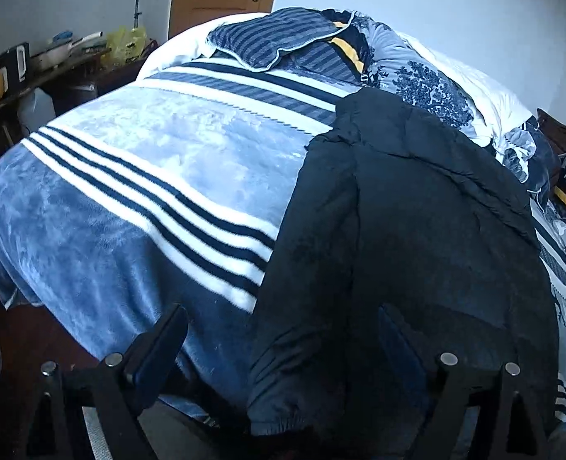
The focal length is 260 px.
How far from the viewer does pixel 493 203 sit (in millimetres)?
356

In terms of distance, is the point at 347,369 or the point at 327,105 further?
the point at 327,105

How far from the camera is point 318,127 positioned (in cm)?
43.3

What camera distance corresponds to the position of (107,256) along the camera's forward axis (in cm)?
18.5

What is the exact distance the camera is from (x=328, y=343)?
0.164 m

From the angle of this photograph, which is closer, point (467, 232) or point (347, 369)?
point (347, 369)

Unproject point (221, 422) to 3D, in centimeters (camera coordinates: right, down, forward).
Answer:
(-4.3, 13.7, 13.8)

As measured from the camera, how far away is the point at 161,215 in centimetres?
23.2

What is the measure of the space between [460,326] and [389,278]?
0.273 feet

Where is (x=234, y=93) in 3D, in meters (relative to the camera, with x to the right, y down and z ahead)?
(-0.103, -0.297, 0.489)

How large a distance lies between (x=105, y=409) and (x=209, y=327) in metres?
0.132

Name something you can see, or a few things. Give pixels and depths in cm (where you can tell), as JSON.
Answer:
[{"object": "large black padded jacket", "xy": [411, 234], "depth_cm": 24.0}, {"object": "cluttered side table", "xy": [29, 67]}]

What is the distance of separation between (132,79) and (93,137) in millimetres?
1258

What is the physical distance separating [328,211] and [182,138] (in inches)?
9.12

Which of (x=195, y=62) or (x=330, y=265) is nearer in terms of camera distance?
(x=330, y=265)

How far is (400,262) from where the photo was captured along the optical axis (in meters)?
0.216

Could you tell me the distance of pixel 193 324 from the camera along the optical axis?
0.168 meters

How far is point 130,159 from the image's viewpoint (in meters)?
0.277
